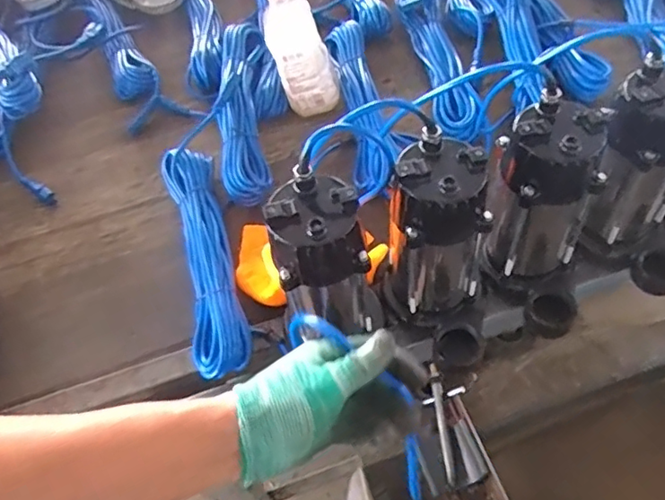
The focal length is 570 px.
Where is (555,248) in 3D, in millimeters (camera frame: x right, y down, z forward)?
(256, -2, 655)

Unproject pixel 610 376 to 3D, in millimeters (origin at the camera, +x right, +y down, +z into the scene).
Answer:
(316, 144, 651)

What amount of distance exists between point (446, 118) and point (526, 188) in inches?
12.52

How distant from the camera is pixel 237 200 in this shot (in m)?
0.784

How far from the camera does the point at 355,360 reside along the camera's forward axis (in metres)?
0.420

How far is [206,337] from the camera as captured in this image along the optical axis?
664 millimetres

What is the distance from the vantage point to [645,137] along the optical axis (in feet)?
1.933

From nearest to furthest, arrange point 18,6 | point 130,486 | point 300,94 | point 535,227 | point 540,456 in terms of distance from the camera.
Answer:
1. point 130,486
2. point 535,227
3. point 540,456
4. point 300,94
5. point 18,6

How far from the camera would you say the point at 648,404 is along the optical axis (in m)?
0.738

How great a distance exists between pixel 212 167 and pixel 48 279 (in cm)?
26.8

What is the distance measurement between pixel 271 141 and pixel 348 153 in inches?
5.44

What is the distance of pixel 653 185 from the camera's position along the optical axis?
62.8 cm

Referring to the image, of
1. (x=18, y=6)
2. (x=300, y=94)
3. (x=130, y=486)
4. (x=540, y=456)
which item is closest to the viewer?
(x=130, y=486)

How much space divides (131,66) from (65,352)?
46.3cm

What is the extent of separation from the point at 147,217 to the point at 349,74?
0.381m

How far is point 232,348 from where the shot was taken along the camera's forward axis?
2.208ft

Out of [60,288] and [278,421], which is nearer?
[278,421]

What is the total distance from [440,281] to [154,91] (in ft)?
1.787

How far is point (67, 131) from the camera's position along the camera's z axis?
89.8 centimetres

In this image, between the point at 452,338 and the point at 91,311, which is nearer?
the point at 452,338

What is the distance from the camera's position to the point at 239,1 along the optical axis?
1.098 meters

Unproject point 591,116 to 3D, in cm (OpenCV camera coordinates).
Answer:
(24.9, -12.9, 55.0)

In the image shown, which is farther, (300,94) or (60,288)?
(300,94)
